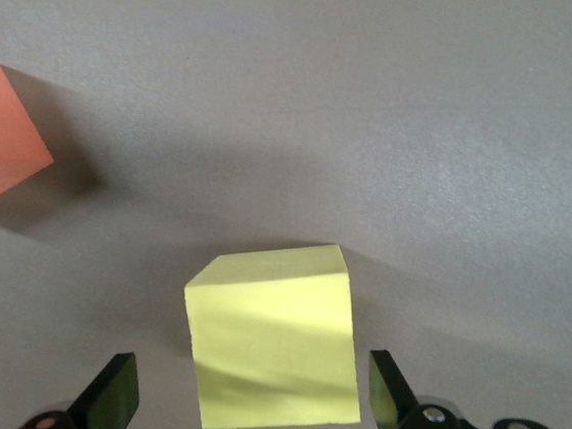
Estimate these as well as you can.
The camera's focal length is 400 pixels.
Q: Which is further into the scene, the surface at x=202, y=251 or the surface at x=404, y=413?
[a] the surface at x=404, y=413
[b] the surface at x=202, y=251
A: [b]
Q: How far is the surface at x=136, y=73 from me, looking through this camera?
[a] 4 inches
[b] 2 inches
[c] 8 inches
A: [c]
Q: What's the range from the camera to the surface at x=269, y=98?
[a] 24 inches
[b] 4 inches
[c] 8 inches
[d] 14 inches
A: [c]
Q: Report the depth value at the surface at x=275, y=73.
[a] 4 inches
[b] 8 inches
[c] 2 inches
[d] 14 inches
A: [b]
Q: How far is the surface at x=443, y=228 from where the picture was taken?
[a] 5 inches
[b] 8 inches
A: [b]
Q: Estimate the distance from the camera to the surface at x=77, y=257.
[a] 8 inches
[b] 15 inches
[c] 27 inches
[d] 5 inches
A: [a]
